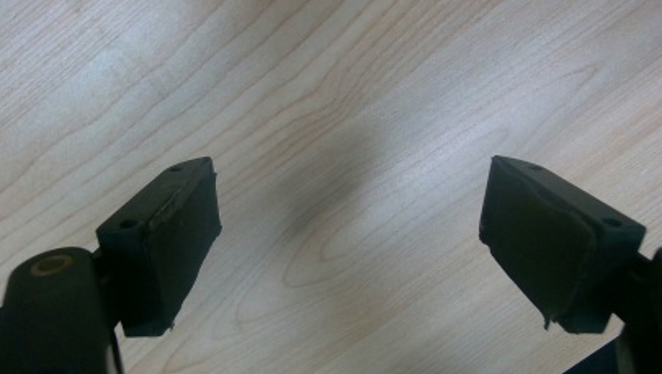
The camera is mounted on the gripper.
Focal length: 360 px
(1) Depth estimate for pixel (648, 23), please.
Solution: ~159 millimetres
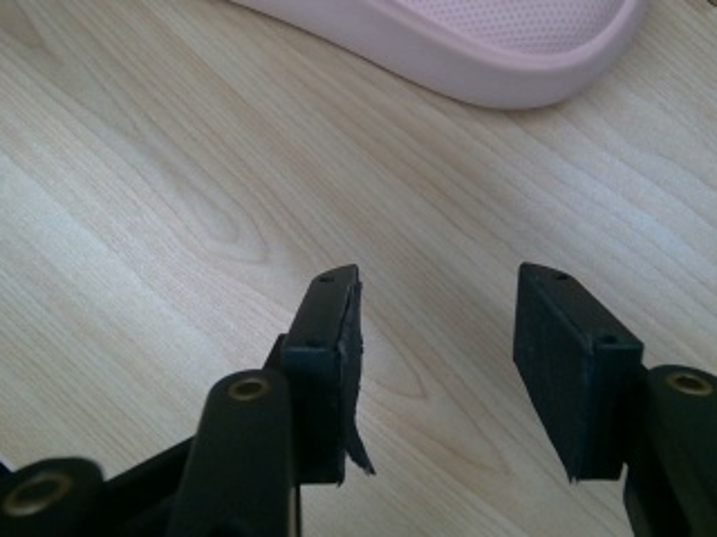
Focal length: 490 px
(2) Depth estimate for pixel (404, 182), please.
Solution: ~180 millimetres
